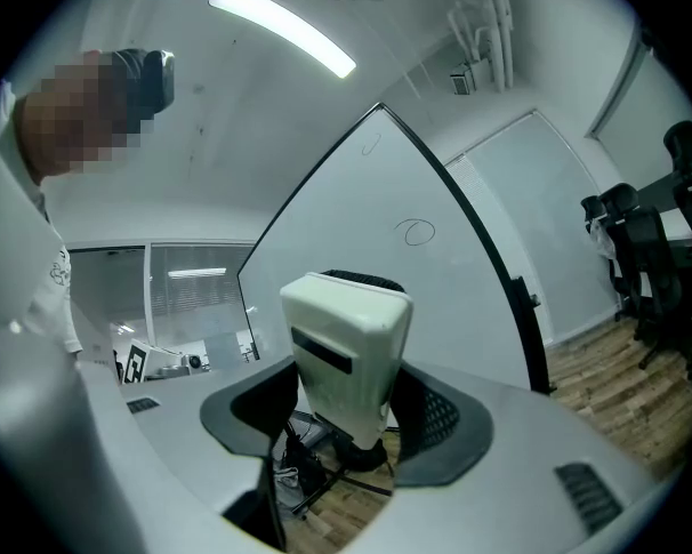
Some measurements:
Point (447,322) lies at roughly 34.3 centimeters from the camera.
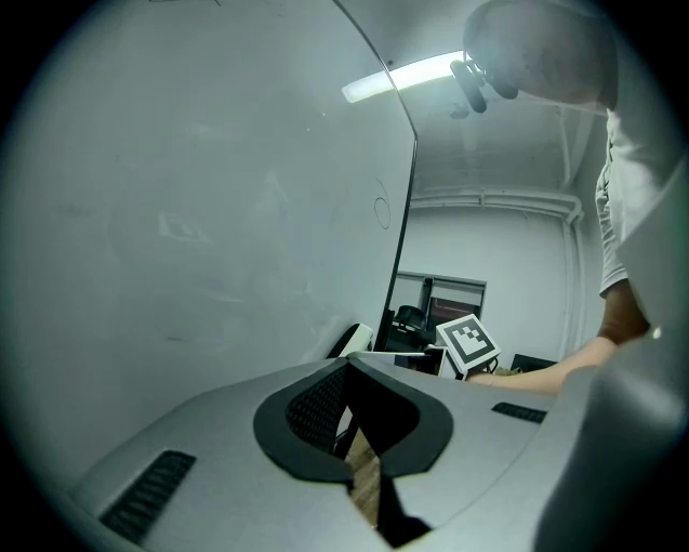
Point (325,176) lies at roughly 17.4 centimeters from the camera.
